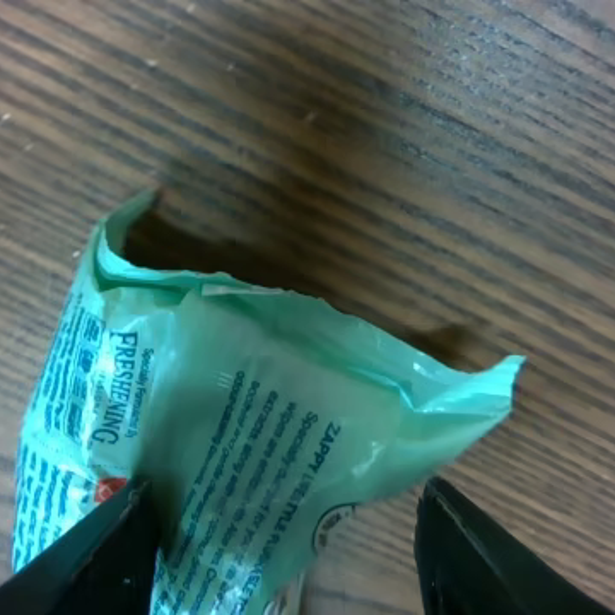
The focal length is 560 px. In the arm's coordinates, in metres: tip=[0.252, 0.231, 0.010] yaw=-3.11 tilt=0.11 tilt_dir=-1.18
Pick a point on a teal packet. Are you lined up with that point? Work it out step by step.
Teal packet: at (224, 390)
Spot straight below the gripper: (284, 508)
Error right in the image ≈ -0.009 m
Error up in the image ≈ 0.025 m
Image right, in the arm's axes = (cos(yaw), sin(yaw)) = (cos(-3.11), sin(-3.11)) = (-1.000, -0.032)
Image up, in the arm's axes = (-sin(yaw), cos(yaw)) = (0.032, -1.000)
Move = error right × image right + error up × image up = -0.009 × (-1.000, -0.032) + 0.025 × (0.032, -1.000) = (0.010, -0.025) m
Target = tip + move = (0.252, 0.231) + (0.010, -0.025) = (0.262, 0.206) m
Length of the move = √(0.010² + (-0.025)²) = 0.027 m
Lined up (within 0.02 m)? 0.027 ≥ 0.02, so no
